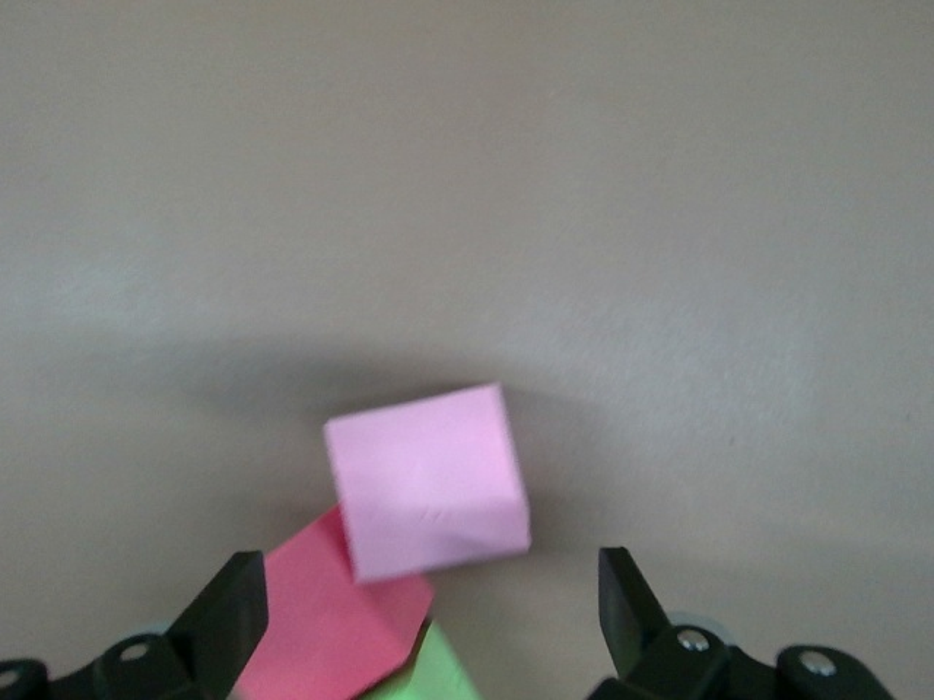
Input: What gripper opening do I need for the pink cube located at (426, 470)?
Output: 6.6 cm.
Input: For the log: distance between the pink cube located at (426, 470) and the green block located at (432, 674)?
Output: 9.8 cm.
